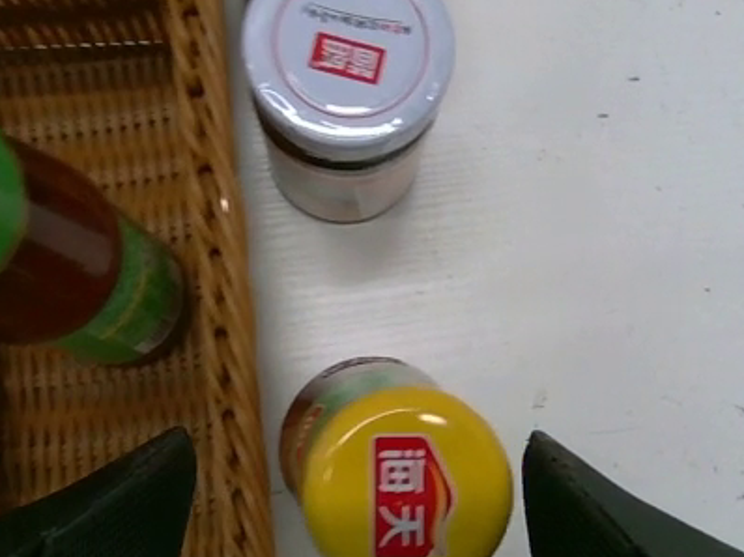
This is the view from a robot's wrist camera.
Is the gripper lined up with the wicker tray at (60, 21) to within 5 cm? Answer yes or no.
No

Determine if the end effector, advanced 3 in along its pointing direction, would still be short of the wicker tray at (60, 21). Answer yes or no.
Yes

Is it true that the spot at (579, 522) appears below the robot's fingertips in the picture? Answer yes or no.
Yes

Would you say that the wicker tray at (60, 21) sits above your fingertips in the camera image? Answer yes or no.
Yes

